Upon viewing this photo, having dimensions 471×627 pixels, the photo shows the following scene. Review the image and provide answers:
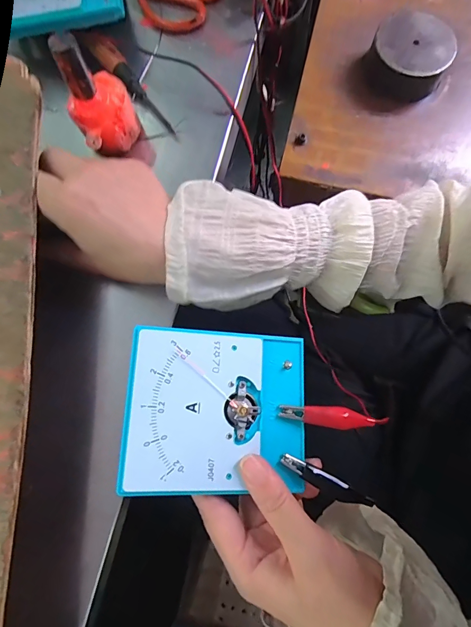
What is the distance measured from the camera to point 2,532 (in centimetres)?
19.5

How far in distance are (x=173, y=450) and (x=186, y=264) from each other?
0.12m

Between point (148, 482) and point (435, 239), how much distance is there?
9.84 inches

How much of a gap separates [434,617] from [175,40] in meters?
0.47

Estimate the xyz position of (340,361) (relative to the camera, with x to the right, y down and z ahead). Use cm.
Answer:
(13.1, 6.0, 44.4)

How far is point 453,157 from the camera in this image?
0.42 metres

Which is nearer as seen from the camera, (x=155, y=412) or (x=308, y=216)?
(x=155, y=412)

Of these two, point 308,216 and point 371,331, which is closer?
point 308,216

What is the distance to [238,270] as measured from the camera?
249 mm

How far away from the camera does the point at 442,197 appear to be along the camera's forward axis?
26.1 centimetres

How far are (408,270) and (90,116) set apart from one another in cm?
26.6

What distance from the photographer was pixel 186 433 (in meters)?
0.21

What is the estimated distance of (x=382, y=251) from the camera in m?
0.26

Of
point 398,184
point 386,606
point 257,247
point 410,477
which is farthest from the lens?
point 398,184

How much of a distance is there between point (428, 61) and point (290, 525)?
1.606ft

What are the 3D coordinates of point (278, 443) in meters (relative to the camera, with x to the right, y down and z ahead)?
(0.028, 0.083, 0.228)

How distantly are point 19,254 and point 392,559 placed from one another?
0.29 metres

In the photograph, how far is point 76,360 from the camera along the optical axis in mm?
299

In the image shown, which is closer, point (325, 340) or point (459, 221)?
point (459, 221)

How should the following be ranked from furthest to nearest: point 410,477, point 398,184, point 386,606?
point 398,184 > point 410,477 > point 386,606

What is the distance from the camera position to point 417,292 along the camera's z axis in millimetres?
283

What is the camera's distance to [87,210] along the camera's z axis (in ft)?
0.74

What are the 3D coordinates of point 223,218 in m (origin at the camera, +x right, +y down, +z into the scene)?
(-0.009, -0.067, 0.250)
